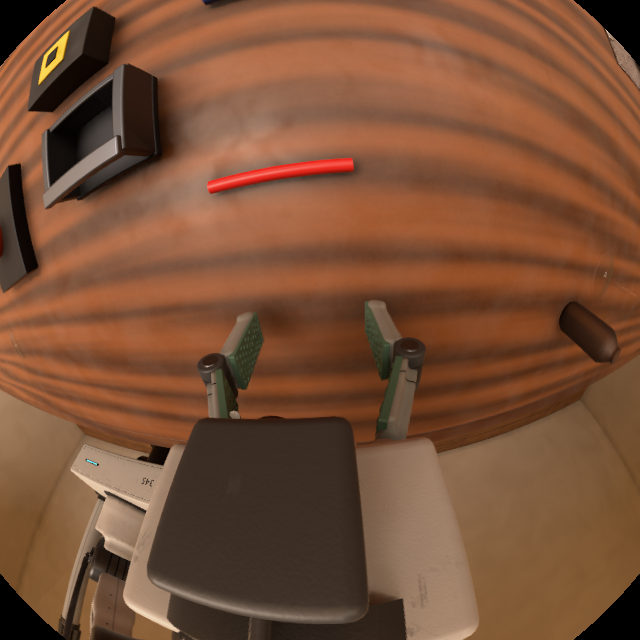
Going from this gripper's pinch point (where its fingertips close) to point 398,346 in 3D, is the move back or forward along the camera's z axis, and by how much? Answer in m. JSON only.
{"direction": "back", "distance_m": 0.047}

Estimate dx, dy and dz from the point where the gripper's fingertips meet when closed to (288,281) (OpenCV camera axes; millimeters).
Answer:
(-16, -33, 11)

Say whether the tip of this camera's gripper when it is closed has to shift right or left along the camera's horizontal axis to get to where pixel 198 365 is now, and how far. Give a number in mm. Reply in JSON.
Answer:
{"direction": "left", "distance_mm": 56}

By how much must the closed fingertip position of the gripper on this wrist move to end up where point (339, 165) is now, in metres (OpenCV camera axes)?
(0.017, -0.096, -0.035)

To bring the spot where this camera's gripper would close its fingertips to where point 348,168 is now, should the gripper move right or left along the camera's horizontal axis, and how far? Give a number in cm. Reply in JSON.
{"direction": "right", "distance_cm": 2.2}

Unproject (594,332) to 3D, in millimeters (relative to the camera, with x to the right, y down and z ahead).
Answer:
(269, 12, 131)

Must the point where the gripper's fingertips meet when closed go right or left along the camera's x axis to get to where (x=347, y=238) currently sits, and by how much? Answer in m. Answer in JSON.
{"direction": "right", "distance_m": 0.023}

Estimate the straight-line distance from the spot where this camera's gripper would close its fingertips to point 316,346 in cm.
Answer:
4.1

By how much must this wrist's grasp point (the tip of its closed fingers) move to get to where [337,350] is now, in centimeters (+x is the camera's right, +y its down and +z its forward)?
(2.0, 1.9, 4.0)

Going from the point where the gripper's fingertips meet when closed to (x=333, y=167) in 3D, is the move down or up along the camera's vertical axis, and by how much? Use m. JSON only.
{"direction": "up", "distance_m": 0.095}

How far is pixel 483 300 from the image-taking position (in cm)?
17.5

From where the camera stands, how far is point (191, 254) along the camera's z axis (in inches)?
6.19

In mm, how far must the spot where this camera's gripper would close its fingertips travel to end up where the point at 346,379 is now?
79

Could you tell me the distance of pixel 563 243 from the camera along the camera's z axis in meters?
0.14

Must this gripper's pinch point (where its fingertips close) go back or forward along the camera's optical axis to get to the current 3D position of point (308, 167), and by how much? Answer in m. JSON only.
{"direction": "back", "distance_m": 0.034}

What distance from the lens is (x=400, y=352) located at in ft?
0.35

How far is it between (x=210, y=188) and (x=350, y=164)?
0.284ft

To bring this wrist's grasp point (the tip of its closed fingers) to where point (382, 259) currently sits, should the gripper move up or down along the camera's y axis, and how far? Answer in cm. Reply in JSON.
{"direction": "up", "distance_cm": 4.7}
